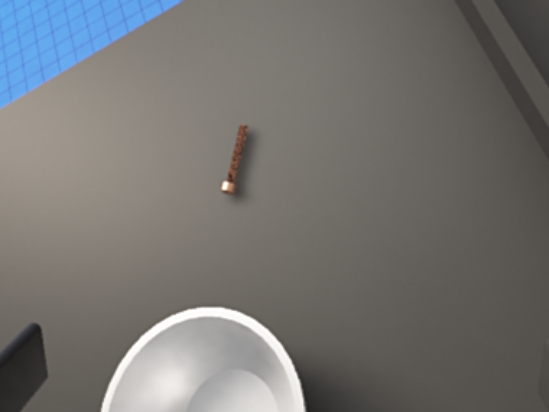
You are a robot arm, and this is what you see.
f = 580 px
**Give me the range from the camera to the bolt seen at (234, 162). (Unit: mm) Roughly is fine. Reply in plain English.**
Maybe 264 millimetres.

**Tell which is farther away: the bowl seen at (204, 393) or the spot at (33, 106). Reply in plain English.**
The spot at (33, 106) is further.

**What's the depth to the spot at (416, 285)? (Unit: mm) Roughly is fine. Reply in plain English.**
216 millimetres, roughly.

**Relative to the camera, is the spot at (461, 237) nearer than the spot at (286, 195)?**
yes

